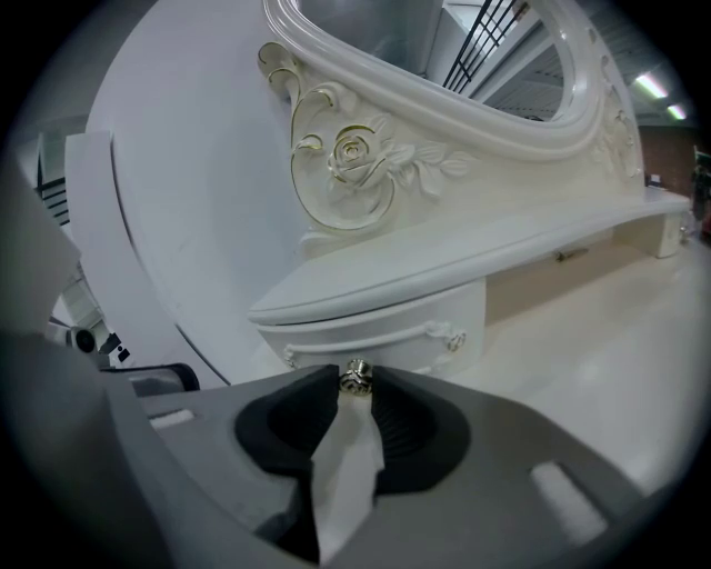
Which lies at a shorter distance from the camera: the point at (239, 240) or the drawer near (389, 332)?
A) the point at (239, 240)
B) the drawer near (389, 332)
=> B
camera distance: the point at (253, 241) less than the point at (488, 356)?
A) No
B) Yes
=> A
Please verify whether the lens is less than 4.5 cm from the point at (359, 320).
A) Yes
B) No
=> B
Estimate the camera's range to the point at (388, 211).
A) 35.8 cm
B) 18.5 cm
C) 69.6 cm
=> B
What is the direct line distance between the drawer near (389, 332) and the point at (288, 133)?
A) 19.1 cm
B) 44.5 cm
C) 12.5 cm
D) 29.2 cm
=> D
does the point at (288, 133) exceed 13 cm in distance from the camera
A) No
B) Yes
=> B
